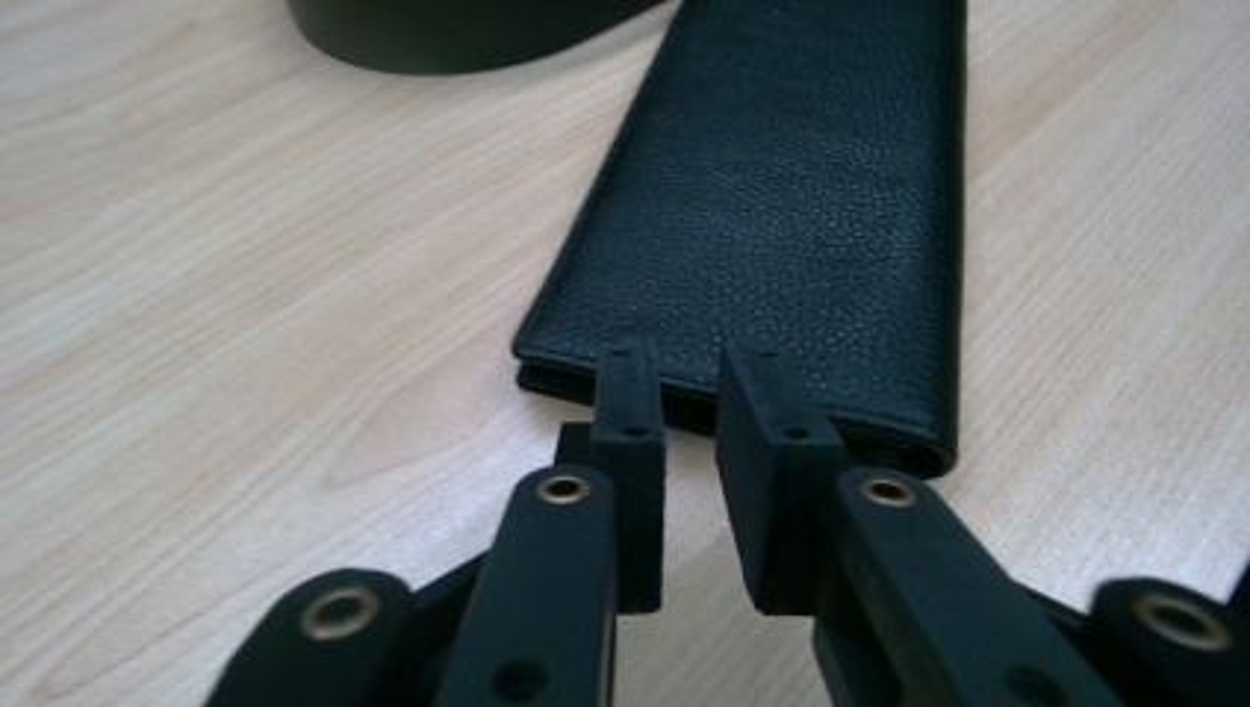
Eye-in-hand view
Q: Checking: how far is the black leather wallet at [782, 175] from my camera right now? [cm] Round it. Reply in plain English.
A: Around 17 centimetres.
